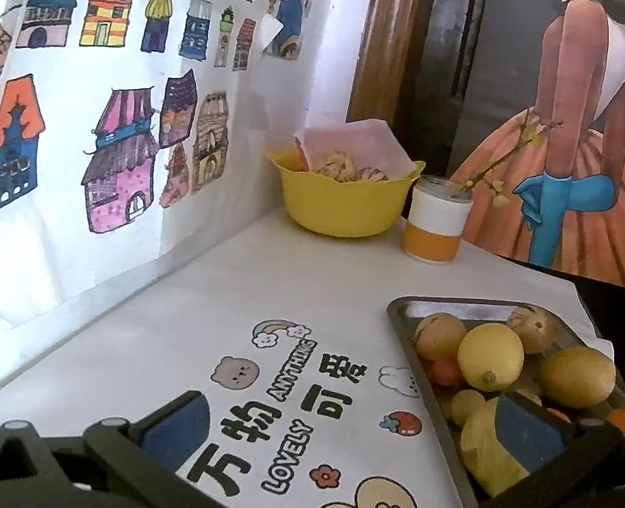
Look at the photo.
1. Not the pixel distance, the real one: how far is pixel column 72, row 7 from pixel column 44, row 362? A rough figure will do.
25 centimetres
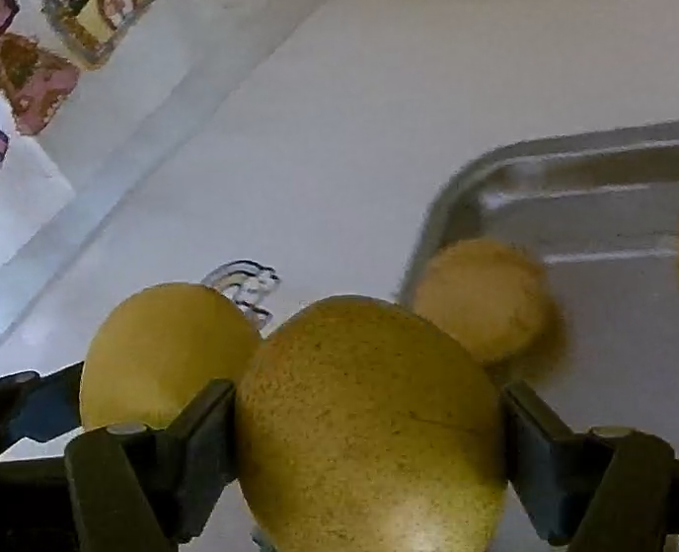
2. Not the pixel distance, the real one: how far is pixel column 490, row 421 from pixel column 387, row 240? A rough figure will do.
25 centimetres
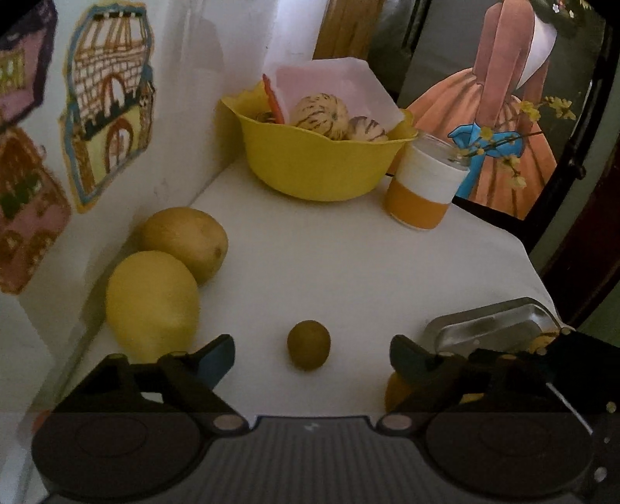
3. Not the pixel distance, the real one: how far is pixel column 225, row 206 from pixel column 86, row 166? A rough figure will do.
18 centimetres
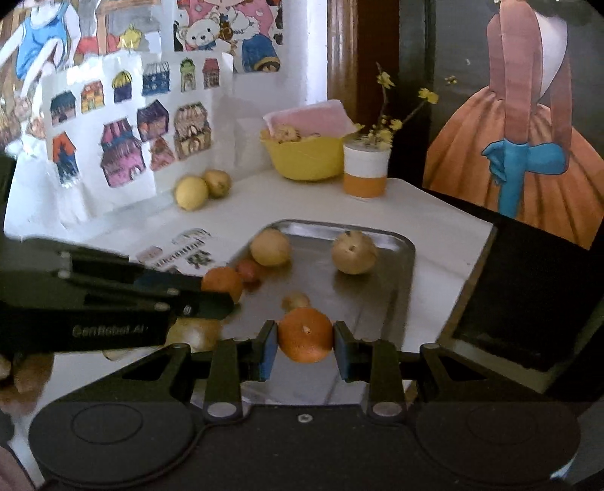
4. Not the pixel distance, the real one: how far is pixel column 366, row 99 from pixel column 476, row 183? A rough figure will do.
39 centimetres
